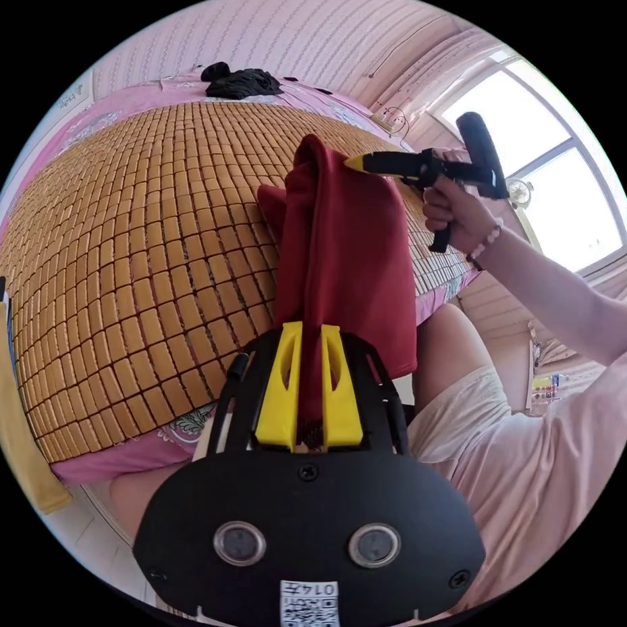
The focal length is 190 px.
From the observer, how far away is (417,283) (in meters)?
0.363

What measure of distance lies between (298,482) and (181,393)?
0.173 m

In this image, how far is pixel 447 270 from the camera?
465mm

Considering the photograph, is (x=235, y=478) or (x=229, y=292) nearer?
(x=235, y=478)

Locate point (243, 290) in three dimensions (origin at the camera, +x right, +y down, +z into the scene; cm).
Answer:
(-7.9, -2.7, 20.8)

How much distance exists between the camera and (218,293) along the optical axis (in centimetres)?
19.6

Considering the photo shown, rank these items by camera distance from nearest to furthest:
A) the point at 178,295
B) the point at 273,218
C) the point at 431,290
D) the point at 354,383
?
the point at 354,383 → the point at 178,295 → the point at 273,218 → the point at 431,290

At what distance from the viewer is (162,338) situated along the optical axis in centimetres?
15.9

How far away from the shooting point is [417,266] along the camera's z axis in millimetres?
388

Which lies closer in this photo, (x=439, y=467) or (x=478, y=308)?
(x=439, y=467)

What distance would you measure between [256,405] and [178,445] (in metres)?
0.180

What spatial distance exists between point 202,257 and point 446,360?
1.455ft

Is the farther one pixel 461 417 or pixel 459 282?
pixel 459 282

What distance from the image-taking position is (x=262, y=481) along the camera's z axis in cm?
4.0

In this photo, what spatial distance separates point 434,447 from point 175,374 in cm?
35.8

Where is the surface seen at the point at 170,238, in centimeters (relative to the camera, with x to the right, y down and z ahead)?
(-17.6, -9.4, 18.6)

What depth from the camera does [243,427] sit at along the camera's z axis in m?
0.060

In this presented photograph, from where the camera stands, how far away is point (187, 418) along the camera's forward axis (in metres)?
0.151

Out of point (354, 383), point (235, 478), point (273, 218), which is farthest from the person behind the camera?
point (273, 218)

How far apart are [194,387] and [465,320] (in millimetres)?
530

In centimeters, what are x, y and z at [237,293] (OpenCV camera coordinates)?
(-8.6, -2.3, 20.4)

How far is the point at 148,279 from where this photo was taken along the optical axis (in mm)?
165

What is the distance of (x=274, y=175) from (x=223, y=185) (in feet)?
0.337
